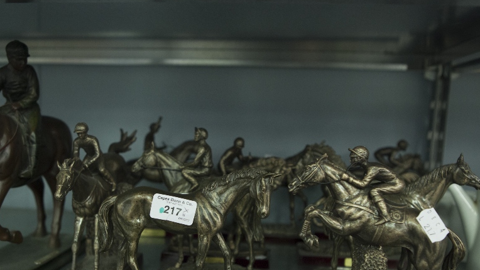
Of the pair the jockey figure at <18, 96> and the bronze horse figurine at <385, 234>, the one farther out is the jockey figure.
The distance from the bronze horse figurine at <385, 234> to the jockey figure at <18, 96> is 15.1 inches.
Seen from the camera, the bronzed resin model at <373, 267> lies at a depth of 18.8 inches.
